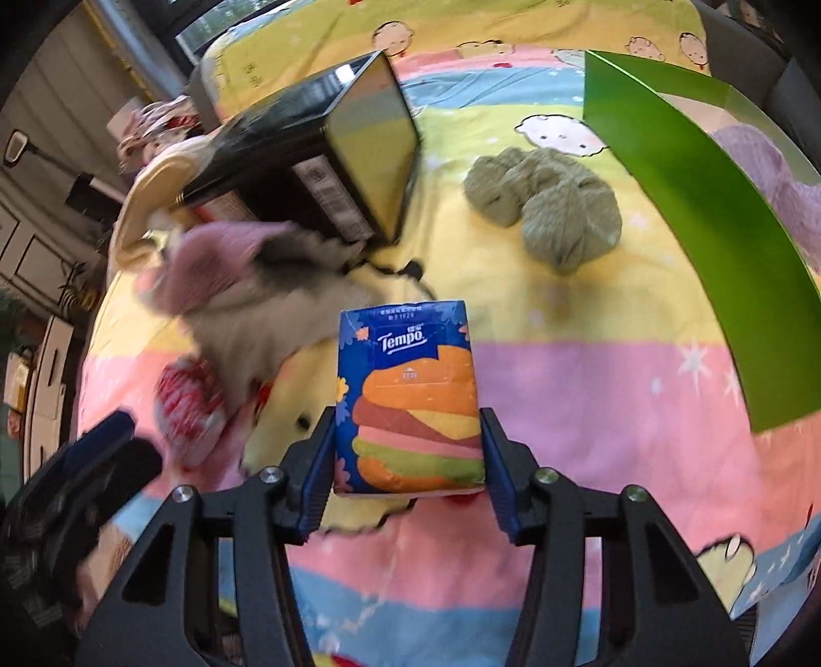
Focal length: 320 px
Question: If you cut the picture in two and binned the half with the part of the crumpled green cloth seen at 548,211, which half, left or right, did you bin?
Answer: right

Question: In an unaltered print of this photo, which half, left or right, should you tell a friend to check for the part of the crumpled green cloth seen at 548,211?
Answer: right

